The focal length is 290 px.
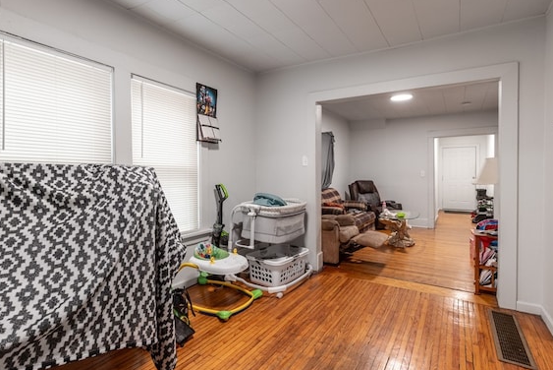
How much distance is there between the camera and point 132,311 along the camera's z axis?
1140 mm

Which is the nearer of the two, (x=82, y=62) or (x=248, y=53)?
(x=82, y=62)

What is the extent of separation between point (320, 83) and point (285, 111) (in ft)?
1.76

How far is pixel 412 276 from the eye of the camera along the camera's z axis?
10.6 ft

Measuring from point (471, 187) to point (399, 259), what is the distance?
240 inches

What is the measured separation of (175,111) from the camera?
281 cm

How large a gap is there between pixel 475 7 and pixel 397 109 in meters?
3.49

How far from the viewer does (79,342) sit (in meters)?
1.02

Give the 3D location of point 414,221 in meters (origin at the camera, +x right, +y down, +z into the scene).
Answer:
(3.07, 0.82, 6.30)

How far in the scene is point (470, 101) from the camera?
190 inches

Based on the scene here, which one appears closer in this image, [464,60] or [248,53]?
[464,60]

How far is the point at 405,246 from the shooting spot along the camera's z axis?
178 inches

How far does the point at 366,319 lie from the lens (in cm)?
227

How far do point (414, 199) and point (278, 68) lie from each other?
4.51 m

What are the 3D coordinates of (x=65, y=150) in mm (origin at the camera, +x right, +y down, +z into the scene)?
(-1466, -241, 2038)

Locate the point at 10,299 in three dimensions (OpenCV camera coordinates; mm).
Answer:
(-831, 358, 915)

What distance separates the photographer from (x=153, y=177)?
1.30 metres

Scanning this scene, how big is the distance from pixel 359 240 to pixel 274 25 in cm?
262

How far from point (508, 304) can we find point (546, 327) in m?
0.30

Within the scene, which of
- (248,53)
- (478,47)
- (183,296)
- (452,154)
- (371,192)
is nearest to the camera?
(183,296)

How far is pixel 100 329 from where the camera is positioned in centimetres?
107

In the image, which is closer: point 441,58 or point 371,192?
point 441,58

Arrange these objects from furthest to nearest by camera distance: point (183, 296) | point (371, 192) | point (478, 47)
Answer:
point (371, 192), point (478, 47), point (183, 296)
